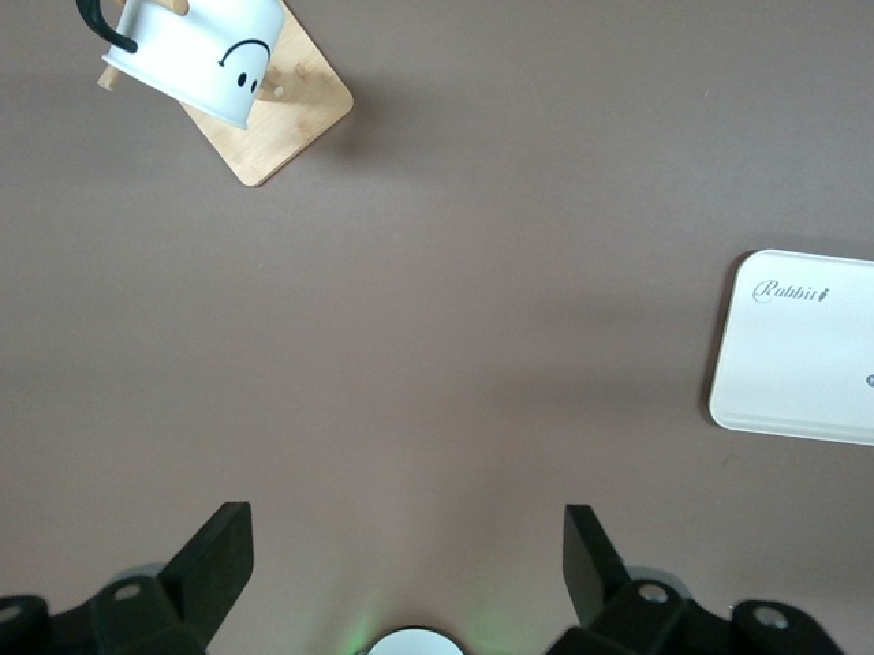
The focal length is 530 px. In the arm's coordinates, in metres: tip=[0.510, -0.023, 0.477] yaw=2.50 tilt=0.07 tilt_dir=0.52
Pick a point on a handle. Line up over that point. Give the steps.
Handle: pixel (116, 40)
Going straight down, the gripper lands at: (444, 324)
Offset right in the image ≈ -0.182 m
Offset up in the image ≈ 0.216 m
Image right, in the arm's axes = (cos(yaw), sin(yaw)) = (cos(2.50), sin(2.50)) = (-0.801, 0.598)
Image up, in the arm's axes = (-sin(yaw), cos(yaw)) = (-0.598, -0.801)
Move = offset right × image right + offset up × image up = -0.182 × (-0.801, 0.598) + 0.216 × (-0.598, -0.801) = (0.017, -0.282) m
New position = tip + move = (0.510, -0.023) + (0.017, -0.282) = (0.527, -0.305) m
Length of the move = √(0.017² + (-0.282)²) = 0.283 m
Already lined up (within 0.02 m)? 0.283 ≥ 0.02, so no
